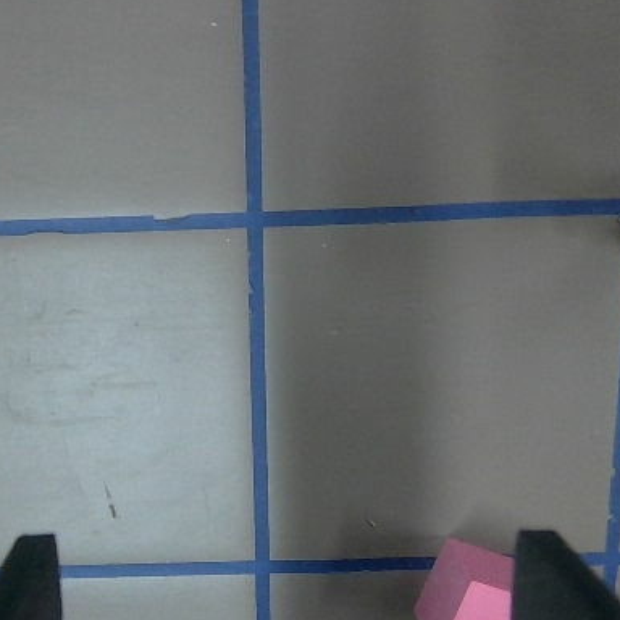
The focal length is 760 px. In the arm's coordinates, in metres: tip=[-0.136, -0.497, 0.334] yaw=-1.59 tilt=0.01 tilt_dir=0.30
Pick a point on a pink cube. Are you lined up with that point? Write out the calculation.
Pink cube: at (464, 611)
Spot straight below the gripper: (263, 323)
Gap right in the picture: about 0.120 m
Gap up in the picture: about -0.172 m
Picture right, in the arm's axes = (cos(yaw), sin(yaw)) = (cos(-1.59), sin(-1.59)) = (-0.019, -1.000)
Picture up, in the arm's axes = (-sin(yaw), cos(yaw)) = (1.000, -0.019)
Move = gap right * picture right + gap up * picture up = 0.120 * (-0.019, -1.000) + (-0.172) * (1.000, -0.019) = (-0.174, -0.117) m
Target = tip + move = (-0.136, -0.497) + (-0.174, -0.117) = (-0.310, -0.614) m
Length of the move = sqrt((-0.174)^2 + (-0.117)^2) = 0.210 m
Lined up (within 0.02 m)? 0.210 >= 0.02, so no
